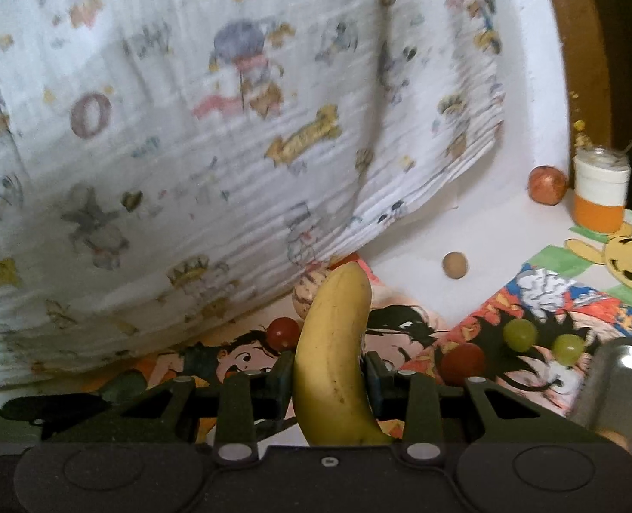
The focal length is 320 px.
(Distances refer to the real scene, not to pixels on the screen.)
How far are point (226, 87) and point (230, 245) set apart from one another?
0.126 m

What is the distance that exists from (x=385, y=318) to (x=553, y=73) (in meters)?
0.467

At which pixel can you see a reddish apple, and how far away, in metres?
(547, 185), 0.374 metres

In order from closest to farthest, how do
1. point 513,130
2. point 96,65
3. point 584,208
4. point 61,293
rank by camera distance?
point 96,65
point 61,293
point 584,208
point 513,130

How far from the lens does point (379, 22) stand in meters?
0.240

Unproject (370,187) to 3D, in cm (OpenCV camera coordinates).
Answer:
(5.3, -6.8, 30.7)

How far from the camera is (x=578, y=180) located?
30.6cm

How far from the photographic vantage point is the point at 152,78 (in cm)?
18.3

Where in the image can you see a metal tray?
(627, 381)

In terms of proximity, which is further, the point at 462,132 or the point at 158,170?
the point at 462,132

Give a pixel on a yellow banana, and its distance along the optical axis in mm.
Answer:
(331, 351), 119 mm

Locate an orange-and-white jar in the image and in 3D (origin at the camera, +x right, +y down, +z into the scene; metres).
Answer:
(599, 192), at (0.347, -0.089, 0.277)

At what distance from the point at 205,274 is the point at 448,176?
10.62 inches

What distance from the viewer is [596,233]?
0.984 feet

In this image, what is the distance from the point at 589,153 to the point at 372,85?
29.9cm

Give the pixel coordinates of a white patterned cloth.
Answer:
(240,135)

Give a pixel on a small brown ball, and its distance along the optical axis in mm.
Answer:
(454, 264), 298 mm

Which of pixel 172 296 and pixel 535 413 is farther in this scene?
pixel 172 296

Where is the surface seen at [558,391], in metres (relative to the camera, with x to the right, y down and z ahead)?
(0.166, 0.089, 0.160)

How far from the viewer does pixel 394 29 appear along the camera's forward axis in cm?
26.0

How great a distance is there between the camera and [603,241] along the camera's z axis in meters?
0.287

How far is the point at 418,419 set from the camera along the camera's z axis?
64 mm

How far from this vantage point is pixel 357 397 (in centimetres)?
10.4
